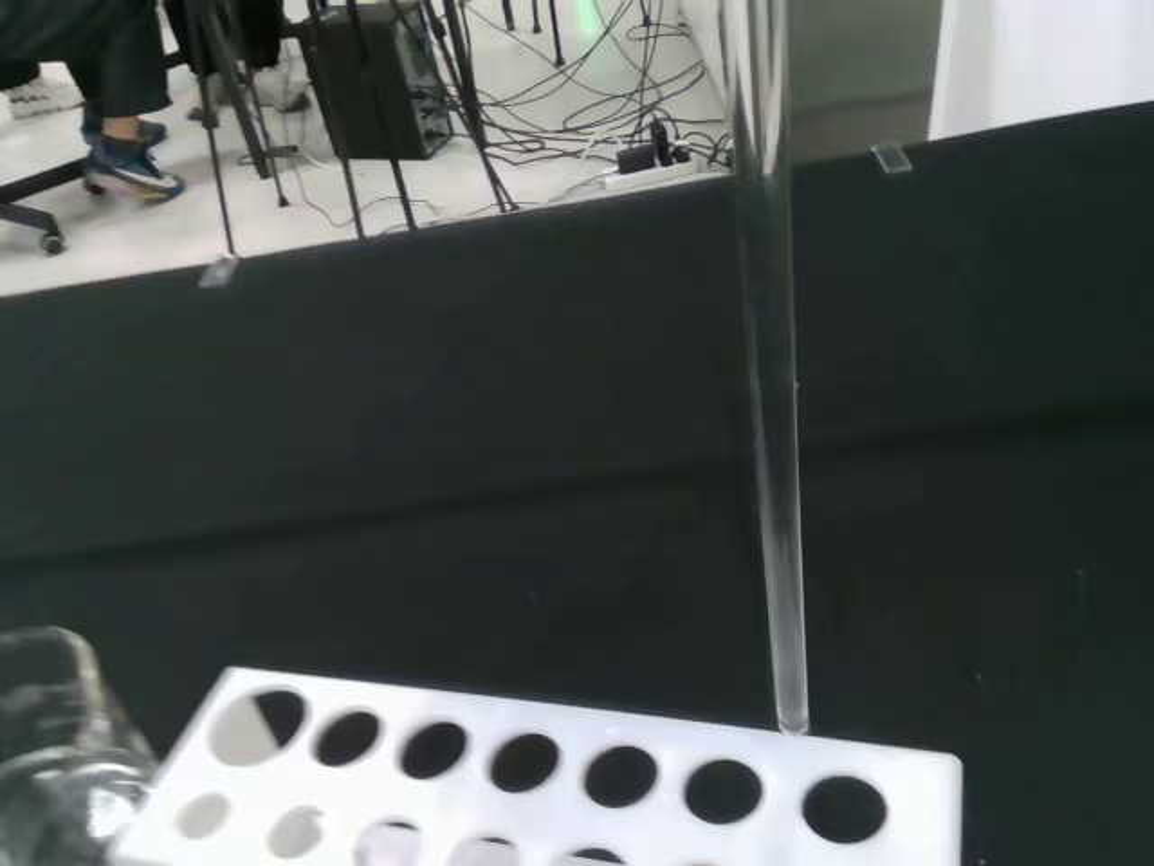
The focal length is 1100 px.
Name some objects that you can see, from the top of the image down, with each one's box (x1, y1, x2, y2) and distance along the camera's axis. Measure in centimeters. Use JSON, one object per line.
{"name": "black tripod", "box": [188, 0, 296, 206], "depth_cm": 270.8}
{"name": "black tripod", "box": [427, 0, 487, 148], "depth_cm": 275.3}
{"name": "black computer case", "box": [298, 0, 453, 159], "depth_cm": 274.7}
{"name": "blue sneaker", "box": [81, 103, 168, 150], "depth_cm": 323.8}
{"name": "blue sneaker", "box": [85, 139, 186, 204], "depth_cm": 303.4}
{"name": "power strip", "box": [604, 157, 700, 193], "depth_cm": 259.4}
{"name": "black office chair", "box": [0, 159, 83, 256], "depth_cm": 288.9}

